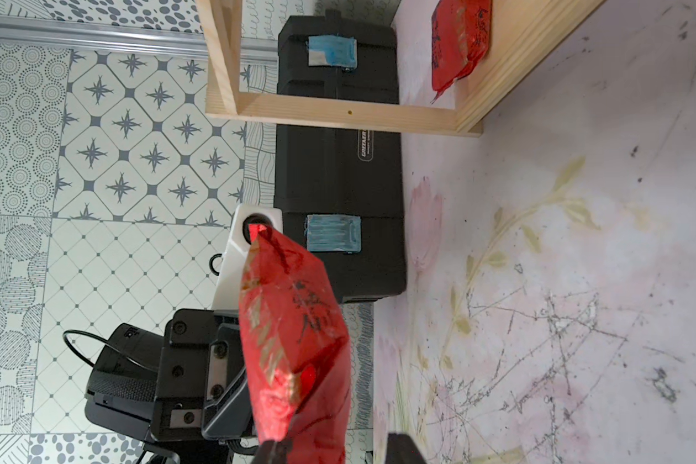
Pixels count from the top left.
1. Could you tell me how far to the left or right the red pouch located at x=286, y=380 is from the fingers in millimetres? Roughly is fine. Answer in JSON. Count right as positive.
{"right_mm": -12}
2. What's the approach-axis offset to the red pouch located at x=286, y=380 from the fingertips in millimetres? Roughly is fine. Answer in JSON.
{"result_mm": 7}
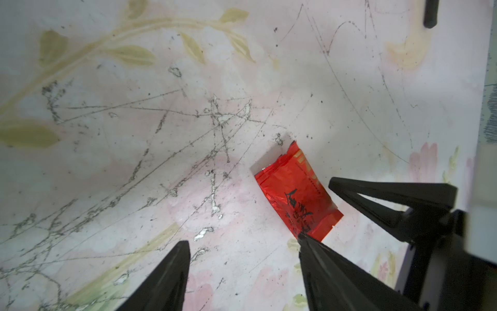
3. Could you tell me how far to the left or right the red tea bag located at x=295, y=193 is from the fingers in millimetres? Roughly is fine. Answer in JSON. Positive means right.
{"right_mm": 48}
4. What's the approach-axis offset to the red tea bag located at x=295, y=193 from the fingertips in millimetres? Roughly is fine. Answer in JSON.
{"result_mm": 67}
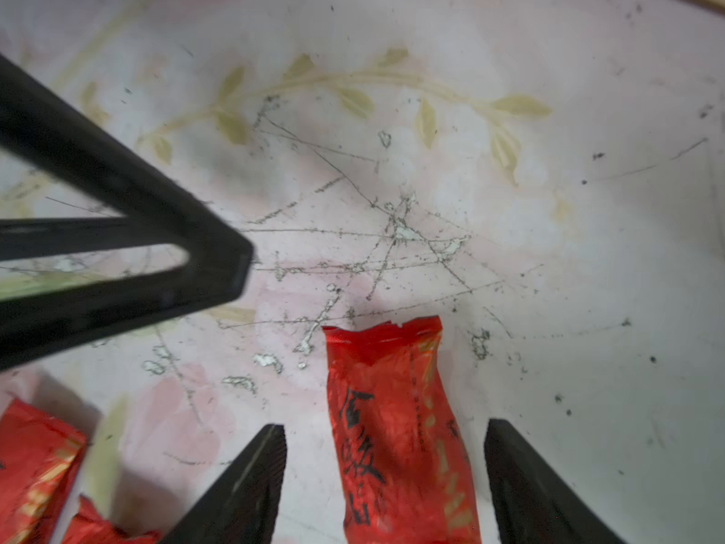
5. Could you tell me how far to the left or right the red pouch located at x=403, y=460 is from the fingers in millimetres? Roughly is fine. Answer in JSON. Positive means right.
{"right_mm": 7}
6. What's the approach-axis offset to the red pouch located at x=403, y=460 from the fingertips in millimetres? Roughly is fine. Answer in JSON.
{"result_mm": 12}
